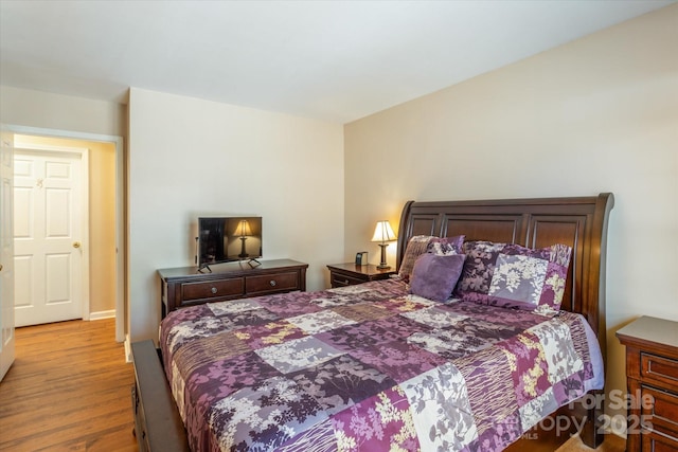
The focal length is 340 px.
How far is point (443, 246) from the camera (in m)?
2.610
